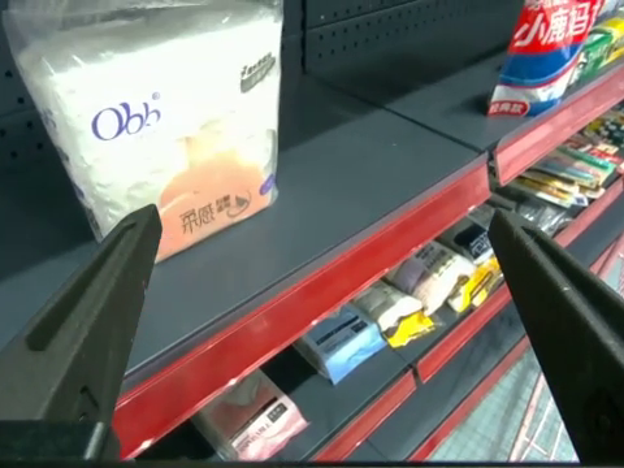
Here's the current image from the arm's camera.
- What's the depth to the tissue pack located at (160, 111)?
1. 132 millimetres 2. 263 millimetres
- 2
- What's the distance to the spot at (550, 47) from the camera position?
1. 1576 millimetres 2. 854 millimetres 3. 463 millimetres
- 3
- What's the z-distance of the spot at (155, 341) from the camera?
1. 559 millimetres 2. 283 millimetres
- 2
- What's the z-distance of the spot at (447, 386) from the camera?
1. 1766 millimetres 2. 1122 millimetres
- 2
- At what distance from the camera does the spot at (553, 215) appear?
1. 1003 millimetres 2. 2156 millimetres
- 1
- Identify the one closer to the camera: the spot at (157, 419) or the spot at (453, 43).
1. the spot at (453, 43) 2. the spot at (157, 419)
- 2
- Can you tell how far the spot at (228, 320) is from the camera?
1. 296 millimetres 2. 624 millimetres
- 1
